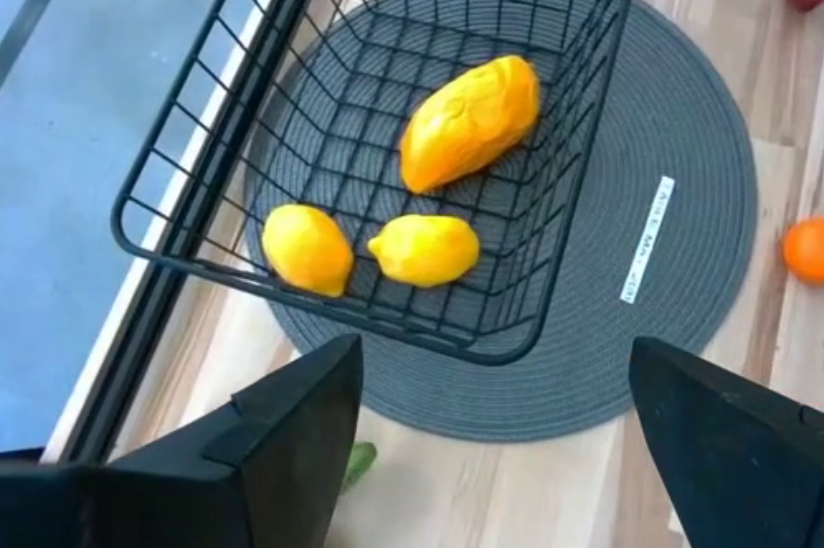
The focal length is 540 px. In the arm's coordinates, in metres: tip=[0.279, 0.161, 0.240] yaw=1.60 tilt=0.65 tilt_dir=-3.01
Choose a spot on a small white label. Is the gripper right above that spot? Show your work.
Small white label: pixel (651, 228)
Spot straight below the gripper: (506, 409)
Gap right in the image ≈ 0.105 m
Gap up in the image ≈ 0.122 m
Image right, in the arm's axes = (cos(yaw), sin(yaw)) = (cos(1.60), sin(1.60)) = (-0.029, 1.000)
Image up, in the arm's axes = (-sin(yaw), cos(yaw)) = (-1.000, -0.029)
Move = gap right × image right + gap up × image up = 0.105 × (-0.029, 1.000) + 0.122 × (-1.000, -0.029) = (-0.125, 0.101) m
Target = tip + move = (0.279, 0.161) + (-0.125, 0.101) = (0.154, 0.262) m
Length of the move = √((-0.125)² + 0.101²) = 0.161 m
Lined up (within 0.02 m)? 0.161 ≥ 0.02, so no
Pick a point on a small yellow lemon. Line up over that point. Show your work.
Small yellow lemon: pixel (303, 240)
Spot straight below the gripper: (506, 409)
Gap right in the image ≈ -0.126 m
Gap up in the image ≈ 0.103 m
Image right, in the arm's axes = (cos(yaw), sin(yaw)) = (cos(1.60), sin(1.60)) = (-0.029, 1.000)
Image up, in the arm's axes = (-sin(yaw), cos(yaw)) = (-1.000, -0.029)
Move = gap right × image right + gap up × image up = -0.126 × (-0.029, 1.000) + 0.103 × (-1.000, -0.029) = (-0.099, -0.129) m
Target = tip + move = (0.279, 0.161) + (-0.099, -0.129) = (0.180, 0.032) m
Length of the move = √((-0.099)² + (-0.129)²) = 0.163 m
Lined up before moving (within 0.02 m)? 0.163 ≥ 0.02, so no
